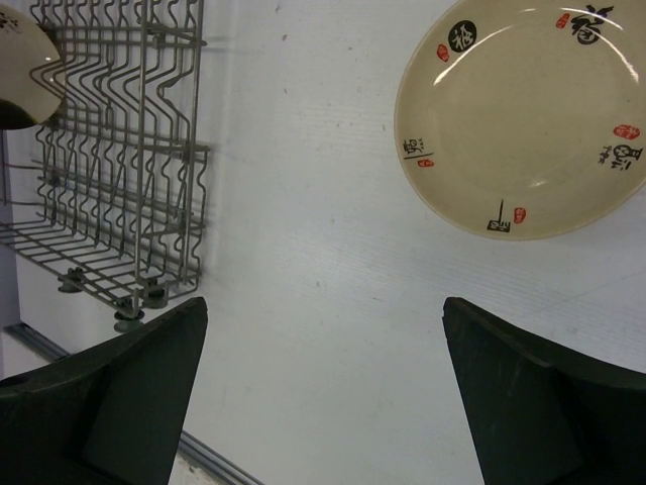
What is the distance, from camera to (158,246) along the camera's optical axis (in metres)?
0.490

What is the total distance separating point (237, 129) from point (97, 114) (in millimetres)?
243

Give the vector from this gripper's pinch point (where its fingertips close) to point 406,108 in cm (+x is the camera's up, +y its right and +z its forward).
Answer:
(11.6, 5.5, 12.0)

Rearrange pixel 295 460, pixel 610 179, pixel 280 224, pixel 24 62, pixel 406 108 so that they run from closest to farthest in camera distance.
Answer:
pixel 610 179, pixel 406 108, pixel 280 224, pixel 295 460, pixel 24 62

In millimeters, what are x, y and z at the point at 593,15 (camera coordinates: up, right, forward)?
(125, 145, 214)

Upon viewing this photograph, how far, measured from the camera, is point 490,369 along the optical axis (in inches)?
4.23

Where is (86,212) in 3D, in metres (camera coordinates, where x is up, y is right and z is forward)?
(0.046, -0.344, 0.560)

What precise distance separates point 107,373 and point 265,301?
1.109 feet

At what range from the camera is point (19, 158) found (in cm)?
63.4

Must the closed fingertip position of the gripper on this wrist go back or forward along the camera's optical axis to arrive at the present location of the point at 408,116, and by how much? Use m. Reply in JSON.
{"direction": "forward", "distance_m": 0.122}

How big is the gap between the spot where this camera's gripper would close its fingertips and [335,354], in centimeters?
24.8

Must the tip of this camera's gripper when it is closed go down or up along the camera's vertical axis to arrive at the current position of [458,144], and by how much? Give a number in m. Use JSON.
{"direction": "up", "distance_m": 0.090}

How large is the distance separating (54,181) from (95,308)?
0.201 metres

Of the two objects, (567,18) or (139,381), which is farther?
(567,18)

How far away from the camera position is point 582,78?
22.5 cm

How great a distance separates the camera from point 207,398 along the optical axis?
1.616 ft

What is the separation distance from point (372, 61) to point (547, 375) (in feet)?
0.979

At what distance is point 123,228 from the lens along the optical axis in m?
0.519

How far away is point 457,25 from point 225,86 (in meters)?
0.245

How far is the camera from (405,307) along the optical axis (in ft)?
1.110

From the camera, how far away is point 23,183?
0.642 m

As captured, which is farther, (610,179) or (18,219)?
(18,219)

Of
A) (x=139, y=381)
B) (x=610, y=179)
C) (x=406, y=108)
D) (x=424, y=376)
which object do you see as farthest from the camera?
(x=424, y=376)

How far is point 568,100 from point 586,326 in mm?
151

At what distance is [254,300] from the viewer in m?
0.426

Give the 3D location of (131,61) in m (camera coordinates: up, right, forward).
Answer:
(0.218, -0.233, 0.466)

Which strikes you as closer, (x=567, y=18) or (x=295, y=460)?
(x=567, y=18)
